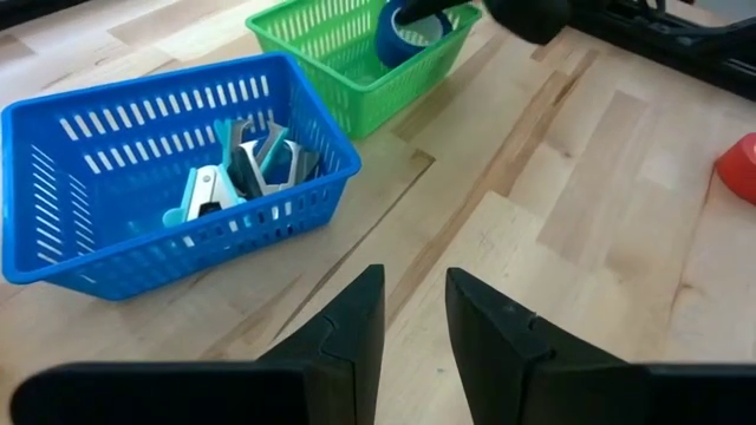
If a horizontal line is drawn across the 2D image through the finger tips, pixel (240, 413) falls below it.
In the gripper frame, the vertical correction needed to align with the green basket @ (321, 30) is 9 cm up.
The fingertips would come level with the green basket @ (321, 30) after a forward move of 25 cm.
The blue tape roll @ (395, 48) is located 24 cm from the end effector's fingertips.
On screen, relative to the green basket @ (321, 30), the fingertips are lower.
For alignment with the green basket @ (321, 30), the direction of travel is left.
